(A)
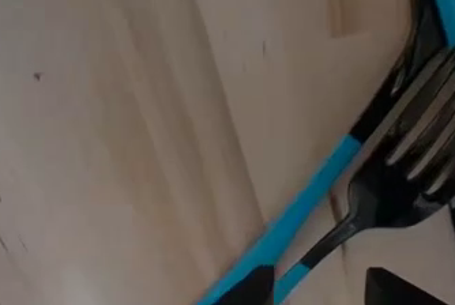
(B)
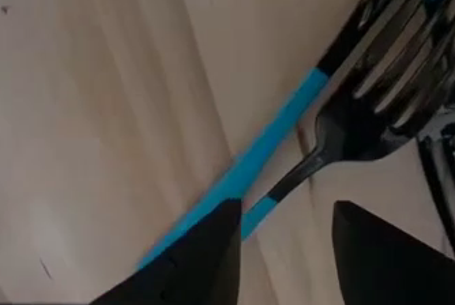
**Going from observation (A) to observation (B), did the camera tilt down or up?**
down

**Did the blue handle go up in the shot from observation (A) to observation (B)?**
yes

